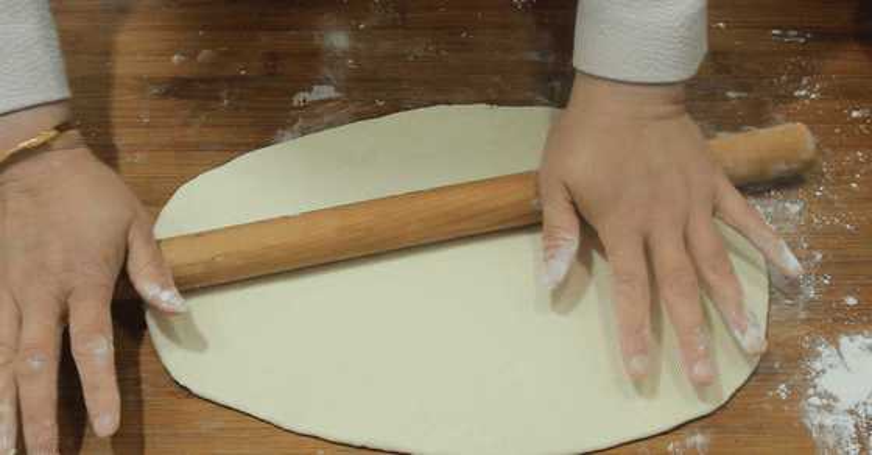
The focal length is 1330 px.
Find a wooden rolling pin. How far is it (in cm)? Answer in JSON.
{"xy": [430, 217], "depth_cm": 75.3}
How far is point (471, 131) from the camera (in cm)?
83.1
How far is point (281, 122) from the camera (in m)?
0.86
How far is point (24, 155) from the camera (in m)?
0.73
